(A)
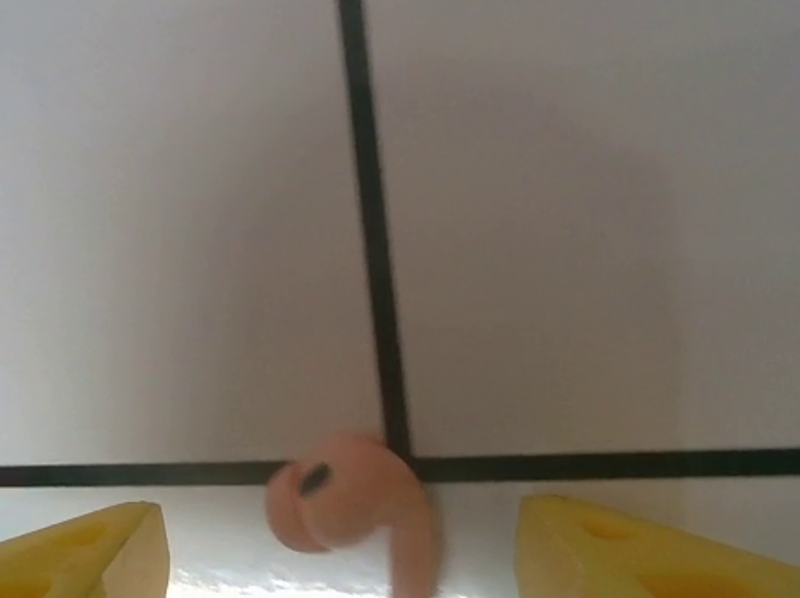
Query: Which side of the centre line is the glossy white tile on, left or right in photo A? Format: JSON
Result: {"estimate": "left"}
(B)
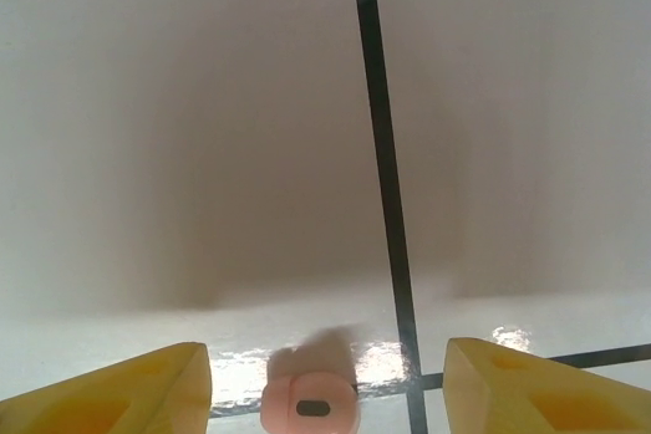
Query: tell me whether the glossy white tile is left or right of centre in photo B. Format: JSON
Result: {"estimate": "right"}
